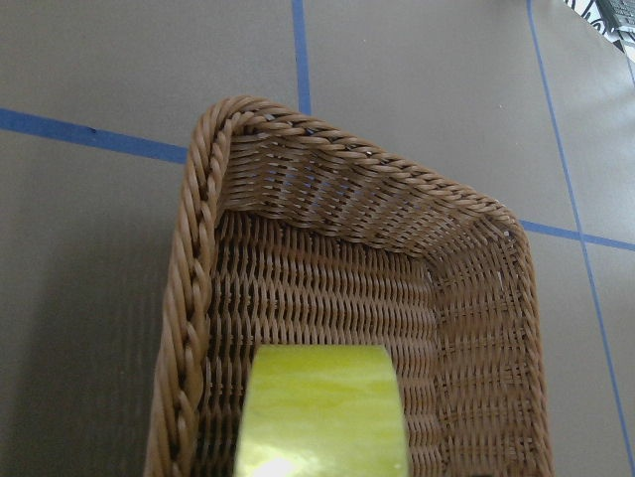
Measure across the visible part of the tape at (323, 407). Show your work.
Physical span ~ 5.8 cm
Edge pixels: (242, 410), (403, 410)
Span in pixels = 403 - 242 = 161 px
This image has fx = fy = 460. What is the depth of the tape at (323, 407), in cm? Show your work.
Depth = focal length * physical span / span in pixels = 460 * 5.8 / 161 = 16.6 cm
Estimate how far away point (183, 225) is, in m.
0.174
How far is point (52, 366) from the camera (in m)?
0.194
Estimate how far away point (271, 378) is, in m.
0.179
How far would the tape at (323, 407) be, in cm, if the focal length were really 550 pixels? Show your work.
Depth = focal length * physical span / span in pixels = 550 * 5.8 / 161 = 19.8 cm
